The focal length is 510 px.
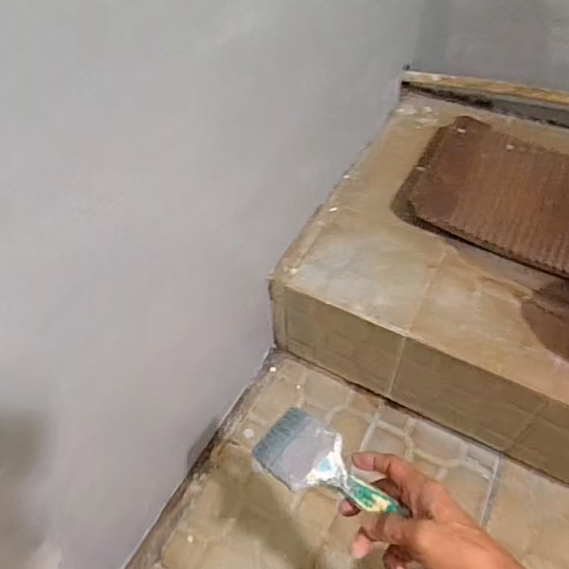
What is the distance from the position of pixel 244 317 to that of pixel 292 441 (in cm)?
28.9

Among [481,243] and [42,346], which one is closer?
[42,346]

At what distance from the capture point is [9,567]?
19.46 inches

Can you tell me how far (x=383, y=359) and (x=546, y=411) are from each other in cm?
23.7

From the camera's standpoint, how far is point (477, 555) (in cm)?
38.5

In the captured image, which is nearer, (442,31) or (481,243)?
(481,243)

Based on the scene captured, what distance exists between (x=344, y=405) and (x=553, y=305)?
36.5cm

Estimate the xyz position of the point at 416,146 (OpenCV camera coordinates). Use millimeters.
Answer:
(268, -282, 1043)

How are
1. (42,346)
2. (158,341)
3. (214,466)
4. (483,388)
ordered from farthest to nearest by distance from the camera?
(214,466) > (483,388) > (158,341) > (42,346)

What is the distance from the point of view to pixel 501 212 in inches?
34.03

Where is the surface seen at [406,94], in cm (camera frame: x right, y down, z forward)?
(27.2, -42.4, 114.1)

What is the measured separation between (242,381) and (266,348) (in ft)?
0.270

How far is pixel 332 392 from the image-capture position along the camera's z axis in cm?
89.6

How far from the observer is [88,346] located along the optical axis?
0.504 metres

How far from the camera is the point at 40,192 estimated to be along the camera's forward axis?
0.364m

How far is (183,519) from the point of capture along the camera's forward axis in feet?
2.530

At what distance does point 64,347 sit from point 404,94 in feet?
3.110

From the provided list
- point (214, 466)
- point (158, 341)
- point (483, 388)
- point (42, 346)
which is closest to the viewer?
point (42, 346)

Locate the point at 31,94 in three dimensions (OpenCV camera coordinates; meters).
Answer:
(-0.167, -0.126, 0.338)

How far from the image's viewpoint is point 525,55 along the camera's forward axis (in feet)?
3.451

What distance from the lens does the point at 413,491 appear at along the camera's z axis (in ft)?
1.442

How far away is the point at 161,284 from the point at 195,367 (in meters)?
0.173
